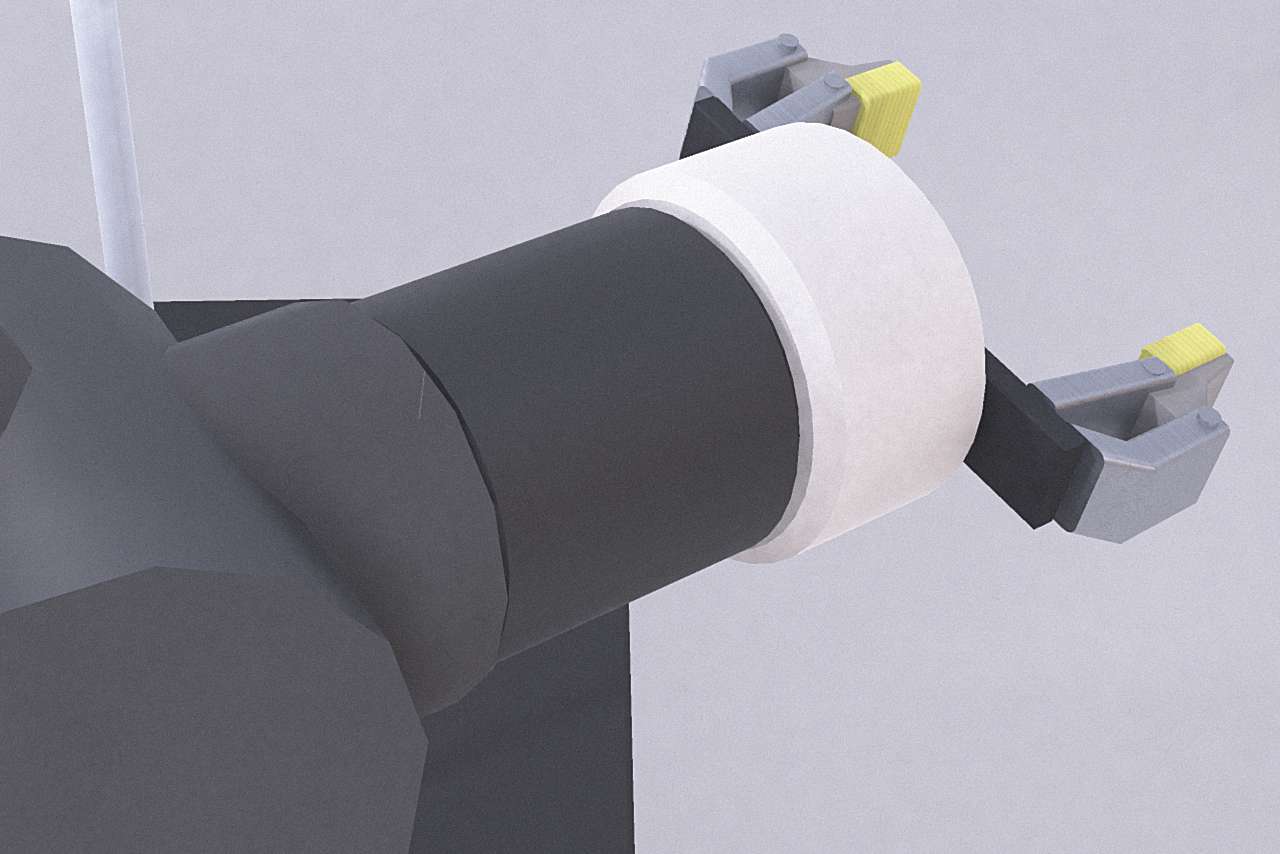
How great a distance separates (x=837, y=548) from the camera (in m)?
1.95

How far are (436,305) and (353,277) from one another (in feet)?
5.87

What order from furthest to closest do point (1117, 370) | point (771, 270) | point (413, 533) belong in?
point (1117, 370), point (771, 270), point (413, 533)

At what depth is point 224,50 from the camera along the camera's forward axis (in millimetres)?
2591

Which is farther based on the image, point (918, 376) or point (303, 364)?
point (918, 376)

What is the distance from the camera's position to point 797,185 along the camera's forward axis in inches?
20.17

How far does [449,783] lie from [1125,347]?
1432mm

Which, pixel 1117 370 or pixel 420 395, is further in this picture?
pixel 1117 370

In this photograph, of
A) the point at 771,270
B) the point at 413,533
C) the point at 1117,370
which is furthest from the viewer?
the point at 1117,370

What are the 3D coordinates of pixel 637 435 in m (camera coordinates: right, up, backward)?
(0.000, -0.001, -0.478)

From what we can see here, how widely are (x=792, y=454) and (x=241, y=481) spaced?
11.6 centimetres

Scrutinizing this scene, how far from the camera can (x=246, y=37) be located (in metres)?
2.61

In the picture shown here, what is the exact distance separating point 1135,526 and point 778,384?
0.08 meters

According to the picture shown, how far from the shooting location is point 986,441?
1.753 ft

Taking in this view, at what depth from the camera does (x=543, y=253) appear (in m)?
0.50

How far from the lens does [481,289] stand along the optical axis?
483 mm

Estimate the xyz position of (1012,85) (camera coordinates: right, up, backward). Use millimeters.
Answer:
(335, 307, -2522)

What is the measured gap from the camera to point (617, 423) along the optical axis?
0.48m

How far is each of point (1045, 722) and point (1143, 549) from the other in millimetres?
205

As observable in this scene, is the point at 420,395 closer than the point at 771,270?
Yes

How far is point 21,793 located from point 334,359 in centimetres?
9.5

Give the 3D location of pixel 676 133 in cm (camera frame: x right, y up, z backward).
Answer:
(3.2, 25.6, -245.1)

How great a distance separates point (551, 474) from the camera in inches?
18.41
